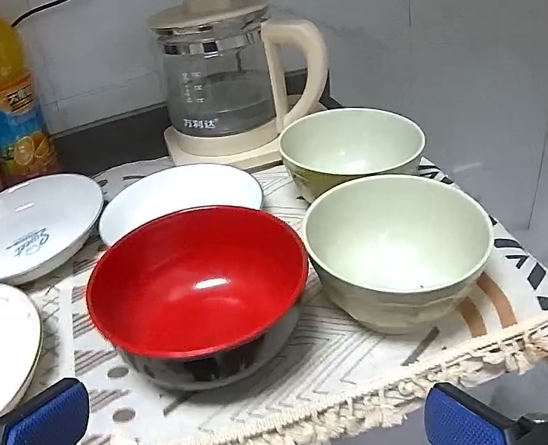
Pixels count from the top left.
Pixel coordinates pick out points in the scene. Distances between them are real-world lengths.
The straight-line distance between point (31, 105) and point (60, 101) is 3.5 in.
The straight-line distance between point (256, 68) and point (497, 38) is 22.4 in.
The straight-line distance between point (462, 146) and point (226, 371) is 32.4 in.
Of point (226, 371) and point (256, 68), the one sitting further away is point (256, 68).
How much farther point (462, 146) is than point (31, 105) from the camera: 15.5 in.
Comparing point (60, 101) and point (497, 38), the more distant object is point (497, 38).
